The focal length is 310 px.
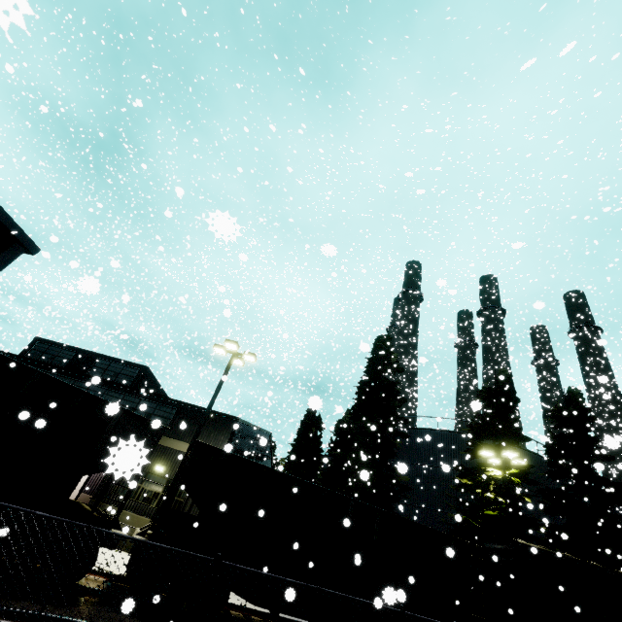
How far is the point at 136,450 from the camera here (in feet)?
5.10

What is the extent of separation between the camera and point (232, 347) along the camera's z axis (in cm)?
1664

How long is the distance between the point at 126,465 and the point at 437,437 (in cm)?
2980

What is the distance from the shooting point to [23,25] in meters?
0.73

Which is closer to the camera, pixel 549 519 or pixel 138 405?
pixel 138 405

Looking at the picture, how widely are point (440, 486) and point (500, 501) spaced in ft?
18.6

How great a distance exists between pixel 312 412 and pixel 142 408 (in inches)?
716

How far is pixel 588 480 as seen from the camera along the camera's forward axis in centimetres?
2023

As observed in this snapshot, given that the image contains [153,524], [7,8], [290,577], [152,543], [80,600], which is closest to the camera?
[7,8]

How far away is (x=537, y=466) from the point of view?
82.8ft

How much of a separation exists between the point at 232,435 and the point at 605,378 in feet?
60.6

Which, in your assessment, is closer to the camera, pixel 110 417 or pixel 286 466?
pixel 110 417

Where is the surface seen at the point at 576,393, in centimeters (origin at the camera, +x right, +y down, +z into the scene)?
(1955, 604, 2288)

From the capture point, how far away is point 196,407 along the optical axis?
65.6 feet

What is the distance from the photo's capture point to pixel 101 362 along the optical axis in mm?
25578

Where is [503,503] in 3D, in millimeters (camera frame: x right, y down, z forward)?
(11166, 11166, 18000)

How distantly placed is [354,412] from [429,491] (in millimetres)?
8487

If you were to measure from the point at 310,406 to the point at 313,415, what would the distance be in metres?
20.5

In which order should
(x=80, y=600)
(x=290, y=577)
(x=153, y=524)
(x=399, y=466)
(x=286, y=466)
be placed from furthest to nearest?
(x=286, y=466) > (x=153, y=524) > (x=290, y=577) > (x=80, y=600) > (x=399, y=466)

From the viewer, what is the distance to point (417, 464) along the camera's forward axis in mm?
26359

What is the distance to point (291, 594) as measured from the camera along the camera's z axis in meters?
4.96

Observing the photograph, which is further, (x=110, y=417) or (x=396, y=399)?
(x=396, y=399)

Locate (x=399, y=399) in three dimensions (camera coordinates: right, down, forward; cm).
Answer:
(768, 768, 2684)
